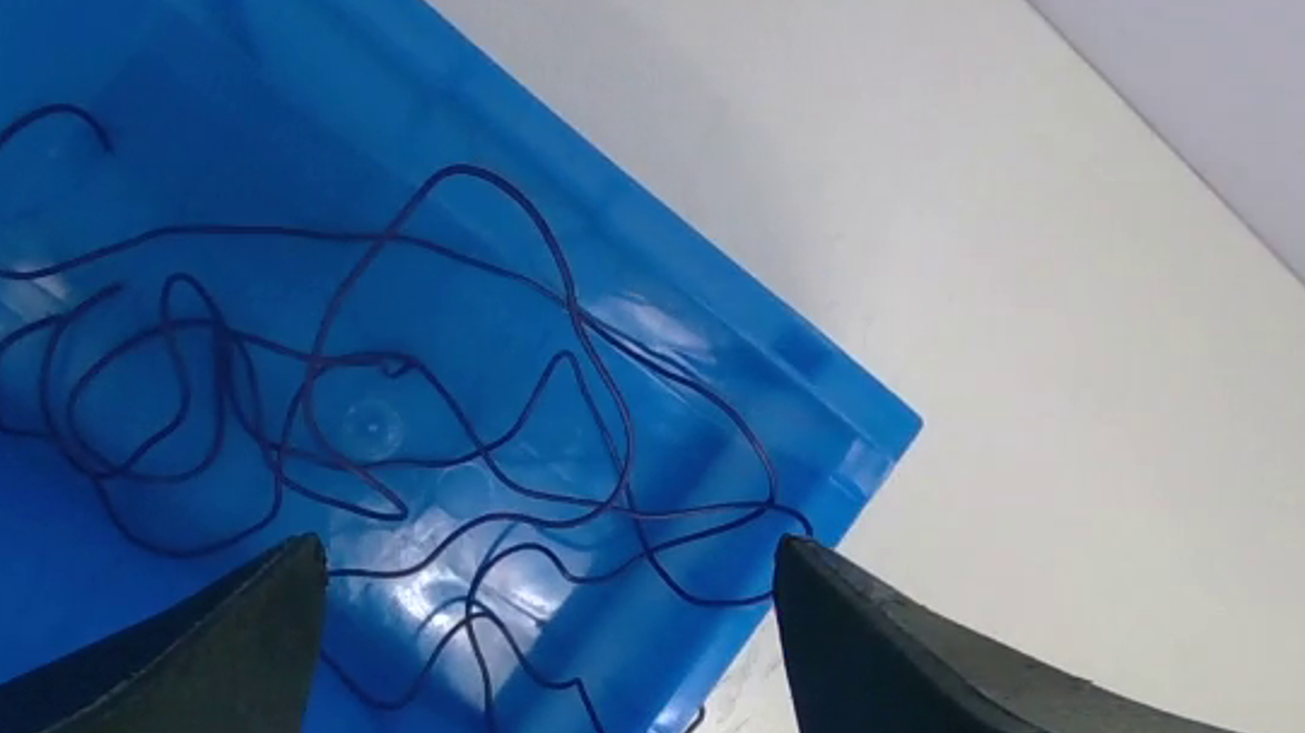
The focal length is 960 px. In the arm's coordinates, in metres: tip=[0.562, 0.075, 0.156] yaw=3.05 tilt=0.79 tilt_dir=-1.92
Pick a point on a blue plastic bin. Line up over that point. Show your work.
Blue plastic bin: pixel (266, 75)
Going straight down, the gripper lands at: (428, 446)
Offset right in the picture: about -0.043 m
Offset up in the picture: about 0.104 m
Picture right, in the arm's axes = (cos(yaw), sin(yaw)) = (cos(3.05), sin(3.05)) = (-0.996, 0.091)
Picture up, in the arm's axes = (-sin(yaw), cos(yaw)) = (-0.091, -0.996)
Move = offset right * picture right + offset up * picture up = -0.043 * (-0.996, 0.091) + 0.104 * (-0.091, -0.996) = (0.033, -0.107) m
New position = tip + move = (0.562, 0.075) + (0.033, -0.107) = (0.595, -0.032) m
Distance to move = sqrt(0.033^2 + (-0.107)^2) = 0.112 m
Lined up to begin with (within 0.02 m)? 0.112 >= 0.02, so no
